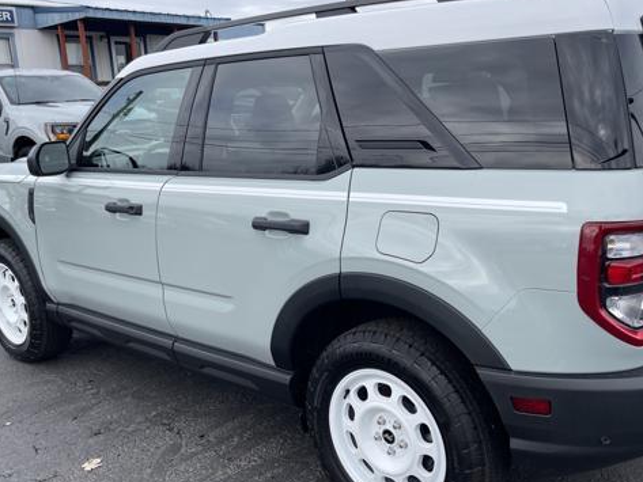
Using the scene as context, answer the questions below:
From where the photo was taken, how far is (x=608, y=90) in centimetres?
211

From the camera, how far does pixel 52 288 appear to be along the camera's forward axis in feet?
13.8

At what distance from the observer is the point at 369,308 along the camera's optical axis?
2.76 meters

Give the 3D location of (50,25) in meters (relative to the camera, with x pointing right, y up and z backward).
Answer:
(-9.13, 7.31, -24.80)

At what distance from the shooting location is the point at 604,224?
202 cm

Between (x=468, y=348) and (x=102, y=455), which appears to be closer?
(x=468, y=348)

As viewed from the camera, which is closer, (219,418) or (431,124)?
(431,124)

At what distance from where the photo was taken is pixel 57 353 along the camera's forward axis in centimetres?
464

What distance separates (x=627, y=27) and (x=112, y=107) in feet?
8.64

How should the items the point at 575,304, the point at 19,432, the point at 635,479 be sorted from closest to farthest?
the point at 575,304
the point at 635,479
the point at 19,432

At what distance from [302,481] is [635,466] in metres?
1.46

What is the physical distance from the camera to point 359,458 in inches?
108

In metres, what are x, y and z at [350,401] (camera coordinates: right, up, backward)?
(0.11, -0.62, -2.73)

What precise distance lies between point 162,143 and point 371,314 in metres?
1.40

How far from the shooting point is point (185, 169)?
3.31 m

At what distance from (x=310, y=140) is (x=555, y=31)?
1.03 metres

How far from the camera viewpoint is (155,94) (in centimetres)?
359

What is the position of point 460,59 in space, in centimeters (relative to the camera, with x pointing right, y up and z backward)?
(47, 62, -240)

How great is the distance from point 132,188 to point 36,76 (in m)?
9.09

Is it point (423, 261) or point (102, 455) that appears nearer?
point (423, 261)

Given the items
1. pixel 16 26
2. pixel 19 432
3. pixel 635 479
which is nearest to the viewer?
pixel 635 479

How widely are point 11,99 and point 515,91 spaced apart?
10.3 metres

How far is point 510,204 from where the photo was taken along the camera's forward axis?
2175mm
